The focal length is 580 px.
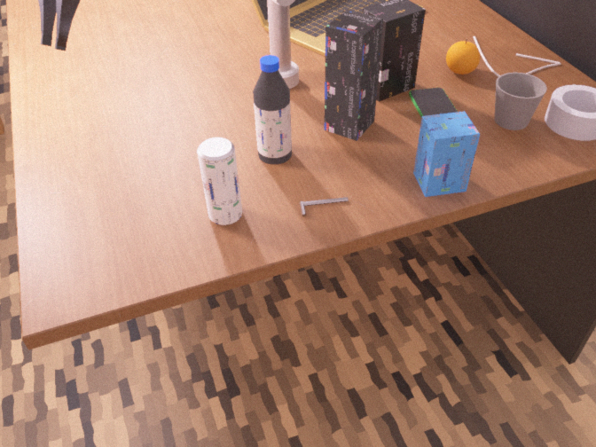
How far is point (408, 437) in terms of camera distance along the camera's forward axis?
1.406 meters

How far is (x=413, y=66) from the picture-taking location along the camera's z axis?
1.135 metres

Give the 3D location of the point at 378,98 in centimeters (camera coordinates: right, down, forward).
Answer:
(15.8, -24.6, 113.7)

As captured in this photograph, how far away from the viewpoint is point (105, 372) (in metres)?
1.555

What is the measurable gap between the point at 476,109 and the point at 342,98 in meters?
0.290

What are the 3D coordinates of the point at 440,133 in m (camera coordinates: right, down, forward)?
(0.214, -0.136, 0.866)

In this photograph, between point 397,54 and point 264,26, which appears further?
point 264,26

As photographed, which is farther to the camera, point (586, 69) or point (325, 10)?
point (325, 10)

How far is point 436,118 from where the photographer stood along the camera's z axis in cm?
89.5

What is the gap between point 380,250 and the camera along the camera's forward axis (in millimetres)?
1851

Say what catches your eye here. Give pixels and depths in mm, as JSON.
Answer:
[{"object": "bottle", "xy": [272, 113], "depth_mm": 933}, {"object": "box", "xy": [398, 45], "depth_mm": 1077}]

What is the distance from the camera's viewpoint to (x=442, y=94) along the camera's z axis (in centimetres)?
114.1

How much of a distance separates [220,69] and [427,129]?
544 mm

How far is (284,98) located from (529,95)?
0.479m

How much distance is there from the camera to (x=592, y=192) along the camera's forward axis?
1295 mm

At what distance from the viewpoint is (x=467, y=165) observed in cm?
90.5

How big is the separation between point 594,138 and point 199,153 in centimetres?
71.5

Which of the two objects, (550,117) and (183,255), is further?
(550,117)
